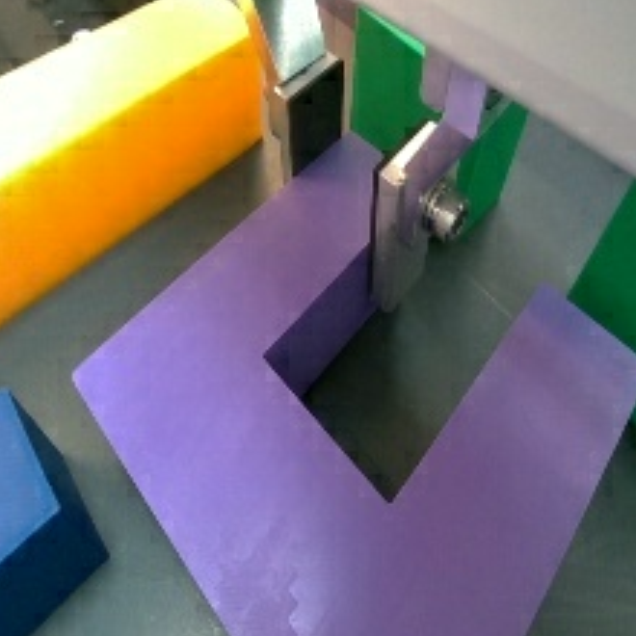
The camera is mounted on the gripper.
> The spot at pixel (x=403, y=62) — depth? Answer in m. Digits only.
0.156
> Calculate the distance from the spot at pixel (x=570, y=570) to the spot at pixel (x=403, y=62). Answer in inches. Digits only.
5.1
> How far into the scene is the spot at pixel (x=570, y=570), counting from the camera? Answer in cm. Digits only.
12.1
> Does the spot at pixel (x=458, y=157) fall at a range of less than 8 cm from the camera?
No
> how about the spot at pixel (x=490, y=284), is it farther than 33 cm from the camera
No
